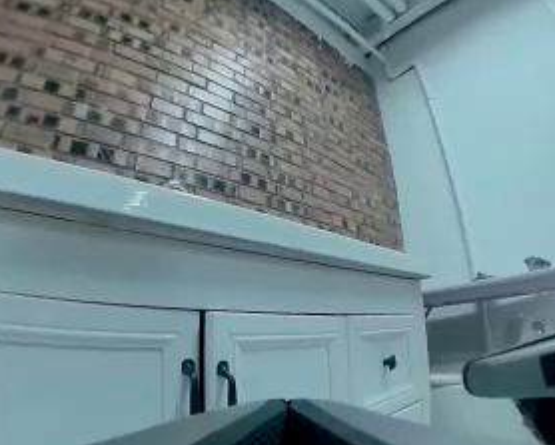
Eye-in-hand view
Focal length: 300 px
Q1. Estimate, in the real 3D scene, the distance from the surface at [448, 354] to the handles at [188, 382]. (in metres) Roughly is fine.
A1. 1.48 metres or so.

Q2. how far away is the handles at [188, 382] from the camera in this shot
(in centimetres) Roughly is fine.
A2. I'd say 34 centimetres.

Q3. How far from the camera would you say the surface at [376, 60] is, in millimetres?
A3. I'd say 2114 millimetres.

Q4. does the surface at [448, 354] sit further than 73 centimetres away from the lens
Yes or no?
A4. yes

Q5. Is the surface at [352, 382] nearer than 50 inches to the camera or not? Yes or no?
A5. yes

